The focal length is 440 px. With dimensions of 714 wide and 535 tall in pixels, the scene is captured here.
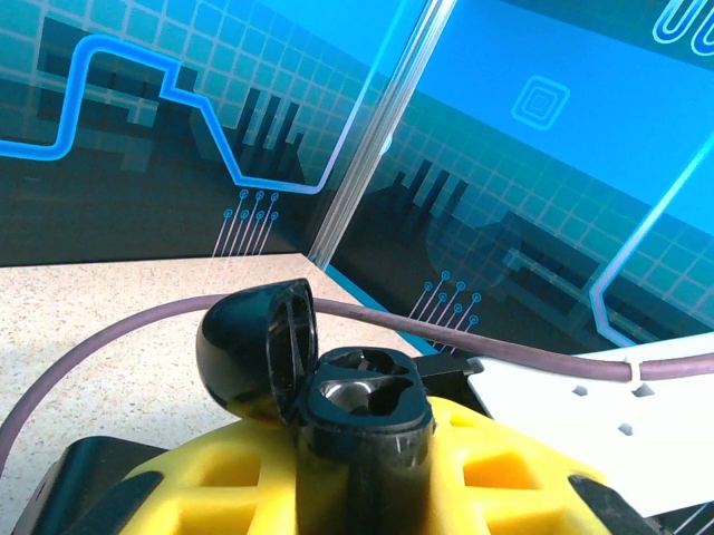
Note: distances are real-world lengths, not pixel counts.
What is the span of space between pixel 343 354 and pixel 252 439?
0.075ft

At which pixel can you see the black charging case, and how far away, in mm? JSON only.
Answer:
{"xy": [359, 392], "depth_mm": 71}

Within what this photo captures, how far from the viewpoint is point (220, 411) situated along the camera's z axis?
18.76 inches

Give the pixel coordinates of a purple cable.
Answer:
[502, 343]

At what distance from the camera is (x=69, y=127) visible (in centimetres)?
49.4

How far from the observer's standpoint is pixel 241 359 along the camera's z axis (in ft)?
0.202

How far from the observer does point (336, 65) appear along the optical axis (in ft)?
2.410

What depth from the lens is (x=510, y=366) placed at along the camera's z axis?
0.168m

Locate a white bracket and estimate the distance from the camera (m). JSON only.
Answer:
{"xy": [580, 410], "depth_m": 0.150}

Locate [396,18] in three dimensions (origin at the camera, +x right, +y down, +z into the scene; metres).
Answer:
(0.071, -0.447, 0.775)

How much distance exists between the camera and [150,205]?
0.627 meters

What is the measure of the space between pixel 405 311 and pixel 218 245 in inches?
15.46

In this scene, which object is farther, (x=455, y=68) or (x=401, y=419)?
(x=455, y=68)

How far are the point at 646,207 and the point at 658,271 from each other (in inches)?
3.87

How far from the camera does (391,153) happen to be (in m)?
0.899

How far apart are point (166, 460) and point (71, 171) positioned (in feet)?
1.888

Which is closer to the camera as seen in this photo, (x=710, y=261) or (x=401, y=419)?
(x=401, y=419)

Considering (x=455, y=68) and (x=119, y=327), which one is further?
(x=455, y=68)

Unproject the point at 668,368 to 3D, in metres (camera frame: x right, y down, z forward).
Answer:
(0.116, 0.038, 0.160)

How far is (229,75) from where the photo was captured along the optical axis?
1.983ft
